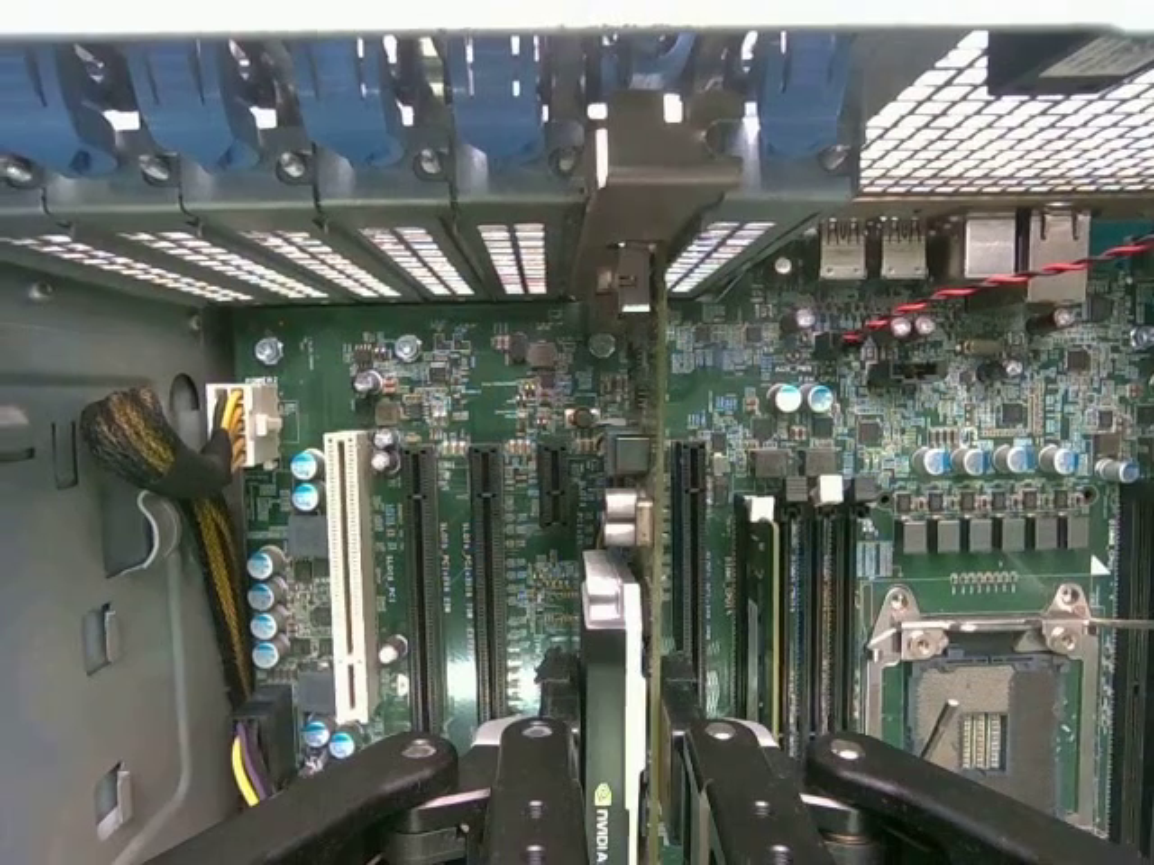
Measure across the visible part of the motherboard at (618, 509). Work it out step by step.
Real size ≈ 27.7 cm
Edge pixels: (245, 481), (1117, 548)
Apparent size = √((1117 - 245)² + (548 - 481)²) = 875 px
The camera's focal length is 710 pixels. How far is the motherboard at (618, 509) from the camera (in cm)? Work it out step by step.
Distance = focal length × real size / apparent size = 710 × 27.7 / 875 = 22.5 cm
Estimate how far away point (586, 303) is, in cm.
21.0
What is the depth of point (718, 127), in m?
0.11
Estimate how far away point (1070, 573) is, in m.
0.23
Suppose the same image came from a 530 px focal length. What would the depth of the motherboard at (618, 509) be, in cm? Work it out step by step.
Distance = focal length × real size / apparent size = 530 × 27.7 / 875 = 16.8 cm
